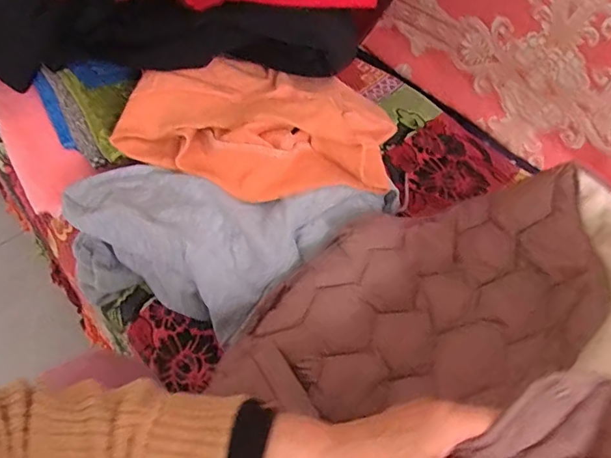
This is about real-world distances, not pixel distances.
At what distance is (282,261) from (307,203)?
0.206 feet

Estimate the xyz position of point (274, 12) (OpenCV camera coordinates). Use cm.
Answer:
(-3.2, -21.8, 49.5)

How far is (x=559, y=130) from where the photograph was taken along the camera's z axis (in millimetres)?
643

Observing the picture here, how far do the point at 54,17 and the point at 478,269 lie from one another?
547 millimetres

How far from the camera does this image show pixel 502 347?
452 mm

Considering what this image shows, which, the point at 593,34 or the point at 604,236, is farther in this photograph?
the point at 593,34

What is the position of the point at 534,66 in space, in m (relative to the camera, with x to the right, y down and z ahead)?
(0.288, -0.205, 0.621)

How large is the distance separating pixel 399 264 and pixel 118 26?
41.3cm

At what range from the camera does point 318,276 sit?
0.454 m

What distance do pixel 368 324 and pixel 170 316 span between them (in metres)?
0.223

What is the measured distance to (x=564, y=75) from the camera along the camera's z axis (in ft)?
1.959

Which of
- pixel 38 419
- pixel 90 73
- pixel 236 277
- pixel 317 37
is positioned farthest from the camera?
pixel 90 73

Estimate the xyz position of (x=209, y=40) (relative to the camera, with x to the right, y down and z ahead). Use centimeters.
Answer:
(-10.5, -20.7, 53.8)

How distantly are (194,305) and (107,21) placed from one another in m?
0.340

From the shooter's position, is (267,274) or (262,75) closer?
(267,274)

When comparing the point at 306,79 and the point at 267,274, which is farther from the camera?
the point at 306,79

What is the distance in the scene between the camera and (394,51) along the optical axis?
78.7 cm

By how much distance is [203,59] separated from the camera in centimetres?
55.3

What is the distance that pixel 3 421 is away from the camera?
0.268 meters

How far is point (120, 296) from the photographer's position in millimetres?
554

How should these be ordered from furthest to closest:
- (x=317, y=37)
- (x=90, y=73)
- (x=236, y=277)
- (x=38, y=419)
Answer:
(x=90, y=73)
(x=317, y=37)
(x=236, y=277)
(x=38, y=419)

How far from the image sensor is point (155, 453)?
11.03 inches

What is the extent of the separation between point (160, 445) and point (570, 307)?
0.367m
